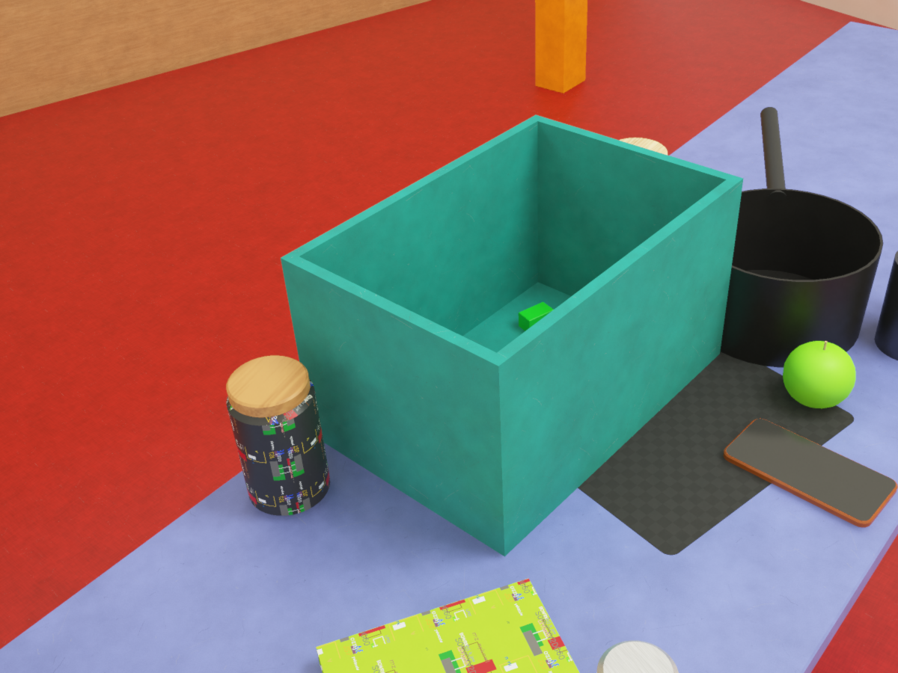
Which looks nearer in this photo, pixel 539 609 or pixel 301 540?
pixel 539 609

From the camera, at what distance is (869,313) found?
1.17 metres

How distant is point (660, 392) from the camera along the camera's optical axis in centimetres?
103.9

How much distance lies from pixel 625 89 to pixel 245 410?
3.26 metres

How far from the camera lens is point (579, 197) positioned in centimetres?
114.0

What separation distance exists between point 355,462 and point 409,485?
0.08m

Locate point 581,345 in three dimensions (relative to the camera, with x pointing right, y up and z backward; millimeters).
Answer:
(115, -8, -868)

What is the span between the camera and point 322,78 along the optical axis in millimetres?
4121

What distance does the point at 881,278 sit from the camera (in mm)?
1228

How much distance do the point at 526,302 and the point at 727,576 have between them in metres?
0.45

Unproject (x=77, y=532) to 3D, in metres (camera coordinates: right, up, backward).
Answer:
(-0.797, -0.421, -2.153)

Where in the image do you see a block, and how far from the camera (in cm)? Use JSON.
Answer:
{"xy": [533, 315], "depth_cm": 116.5}

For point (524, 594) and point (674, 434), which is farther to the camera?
point (674, 434)

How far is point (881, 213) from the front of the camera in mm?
1350

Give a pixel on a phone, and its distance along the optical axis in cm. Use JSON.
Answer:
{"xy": [811, 472], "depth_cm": 96.0}

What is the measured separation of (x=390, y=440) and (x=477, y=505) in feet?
0.36

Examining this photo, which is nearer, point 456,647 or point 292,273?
point 456,647

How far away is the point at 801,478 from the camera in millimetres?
954

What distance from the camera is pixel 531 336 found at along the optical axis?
0.81 meters
